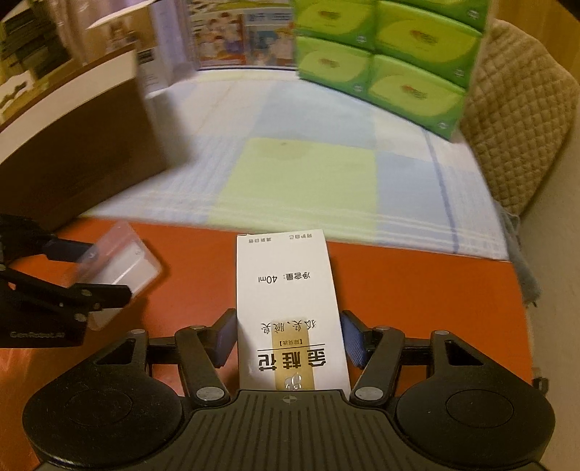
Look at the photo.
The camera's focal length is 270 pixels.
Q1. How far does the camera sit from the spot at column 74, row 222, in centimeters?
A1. 24.6 centimeters

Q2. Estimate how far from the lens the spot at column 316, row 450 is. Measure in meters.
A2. 0.041 meters

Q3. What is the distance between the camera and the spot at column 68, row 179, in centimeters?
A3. 20.6 centimeters

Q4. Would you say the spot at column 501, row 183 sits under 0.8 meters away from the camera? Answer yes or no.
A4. yes

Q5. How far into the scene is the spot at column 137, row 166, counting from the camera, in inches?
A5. 9.8 inches

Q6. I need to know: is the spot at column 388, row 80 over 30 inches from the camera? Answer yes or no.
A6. no

